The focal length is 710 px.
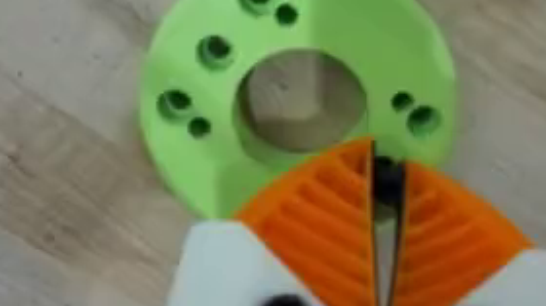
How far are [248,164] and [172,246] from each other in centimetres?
5.1

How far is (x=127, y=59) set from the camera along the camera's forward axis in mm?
216

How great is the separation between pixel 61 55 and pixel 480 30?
12.4 centimetres

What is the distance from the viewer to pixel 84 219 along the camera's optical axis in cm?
23.7

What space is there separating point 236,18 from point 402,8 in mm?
44

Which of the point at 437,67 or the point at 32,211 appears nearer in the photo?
the point at 437,67

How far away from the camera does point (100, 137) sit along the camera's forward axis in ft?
0.742

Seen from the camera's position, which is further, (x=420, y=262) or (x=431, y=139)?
(x=431, y=139)

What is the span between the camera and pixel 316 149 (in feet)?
0.717

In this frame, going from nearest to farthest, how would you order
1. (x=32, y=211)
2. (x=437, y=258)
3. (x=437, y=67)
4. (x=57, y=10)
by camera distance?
(x=437, y=258), (x=437, y=67), (x=57, y=10), (x=32, y=211)

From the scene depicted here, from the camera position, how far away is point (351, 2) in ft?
0.611

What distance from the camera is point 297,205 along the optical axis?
0.570 ft

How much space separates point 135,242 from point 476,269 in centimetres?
12.0

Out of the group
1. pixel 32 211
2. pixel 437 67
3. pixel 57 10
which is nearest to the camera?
pixel 437 67

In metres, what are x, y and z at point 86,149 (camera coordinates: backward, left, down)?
(-0.228, 0.056, -0.001)

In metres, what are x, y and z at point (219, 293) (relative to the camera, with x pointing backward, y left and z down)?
(-0.150, 0.011, 0.029)

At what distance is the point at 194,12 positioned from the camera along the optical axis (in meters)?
0.190

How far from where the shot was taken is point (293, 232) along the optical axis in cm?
16.9

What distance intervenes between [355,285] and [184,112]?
0.076m

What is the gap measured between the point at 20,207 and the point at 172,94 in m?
0.068

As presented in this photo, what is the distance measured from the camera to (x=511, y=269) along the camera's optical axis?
6.18 inches

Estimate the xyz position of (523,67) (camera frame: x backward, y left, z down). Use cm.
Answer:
(-21.0, -7.6, -2.6)

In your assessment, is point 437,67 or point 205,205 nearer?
point 437,67
